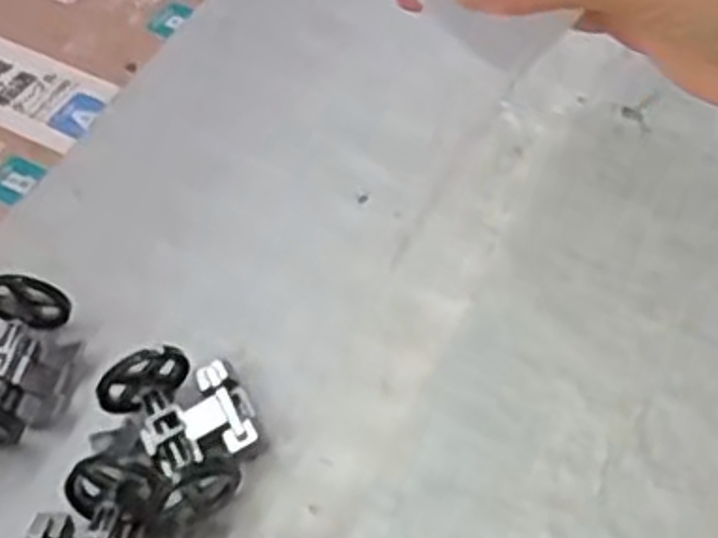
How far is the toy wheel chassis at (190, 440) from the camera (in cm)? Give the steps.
Edge pixels: (105, 437), (264, 437)
Real size ≈ 4.8 cm
Size in pixels = 264 − 105 = 159 px
Focal length ≈ 1060 px
Distance from the camera = focal length × real size ÷ size in pixels = 1060 × 4.8 ÷ 159 = 32.0 cm
